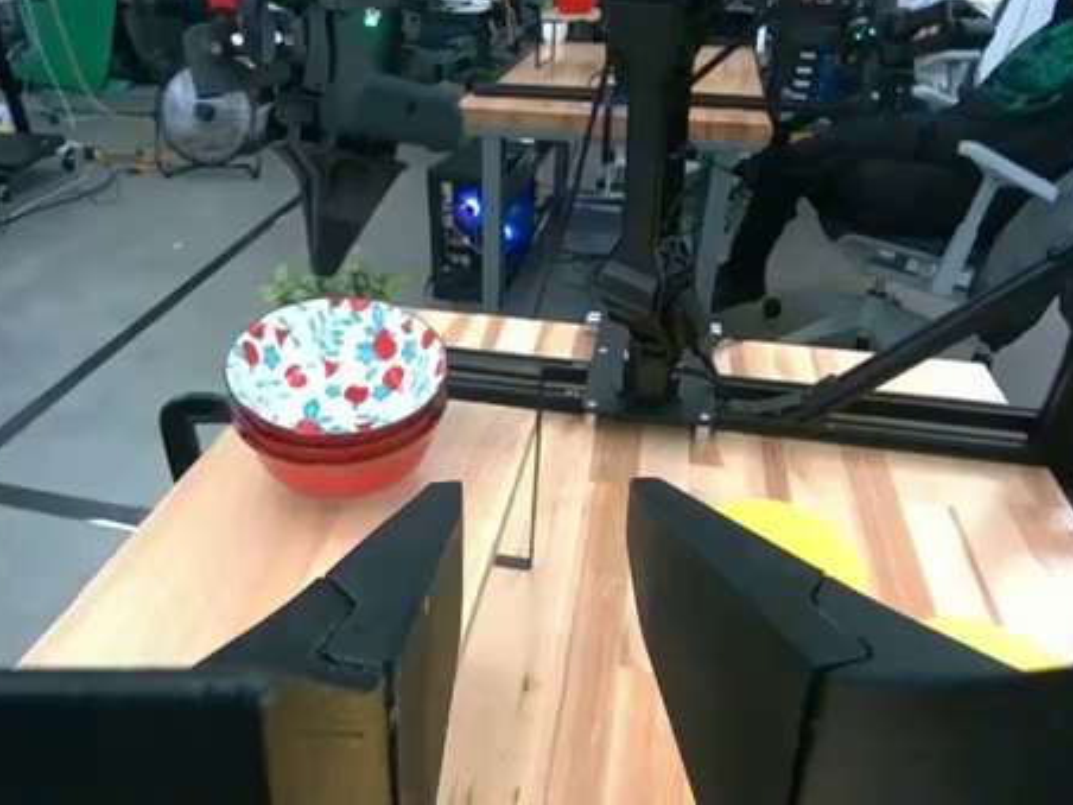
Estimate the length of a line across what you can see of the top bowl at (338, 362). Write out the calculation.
Real span ≈ 11.9 cm
Edges: (226, 370), (445, 370)
Span in the image = 445 - 226 = 219 px
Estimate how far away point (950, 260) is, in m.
1.768
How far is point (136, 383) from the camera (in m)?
2.373
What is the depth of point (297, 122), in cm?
40.3
